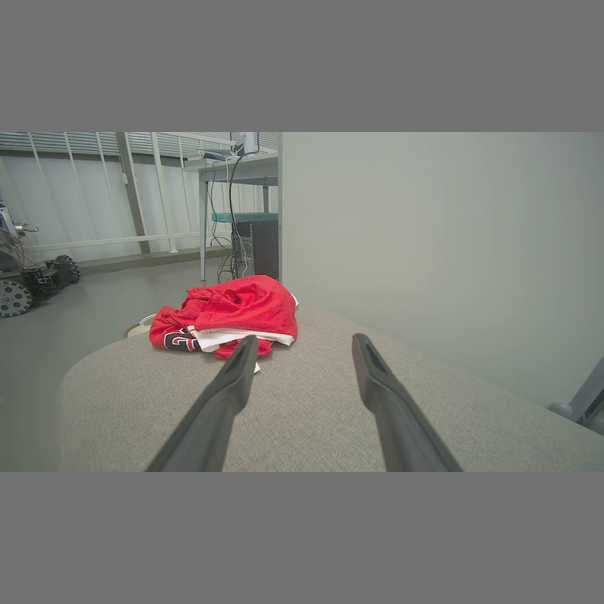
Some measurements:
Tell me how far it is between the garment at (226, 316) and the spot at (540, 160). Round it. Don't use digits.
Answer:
Sixty-three centimetres
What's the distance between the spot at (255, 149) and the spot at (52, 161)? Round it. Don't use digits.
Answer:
One hundred eighty-two centimetres
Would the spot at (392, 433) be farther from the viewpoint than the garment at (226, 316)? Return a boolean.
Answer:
False
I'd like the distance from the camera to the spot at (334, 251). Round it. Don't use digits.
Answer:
Eighty-one centimetres
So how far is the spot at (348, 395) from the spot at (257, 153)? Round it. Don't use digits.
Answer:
One hundred twenty-four centimetres
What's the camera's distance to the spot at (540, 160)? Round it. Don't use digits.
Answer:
Forty-one centimetres
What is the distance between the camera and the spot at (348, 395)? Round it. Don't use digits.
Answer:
Twenty-nine centimetres
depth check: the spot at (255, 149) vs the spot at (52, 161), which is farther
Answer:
The spot at (52, 161)
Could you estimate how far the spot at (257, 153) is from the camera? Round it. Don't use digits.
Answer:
One hundred eleven centimetres
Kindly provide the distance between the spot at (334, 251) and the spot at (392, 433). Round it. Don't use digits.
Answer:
Seventy-nine centimetres
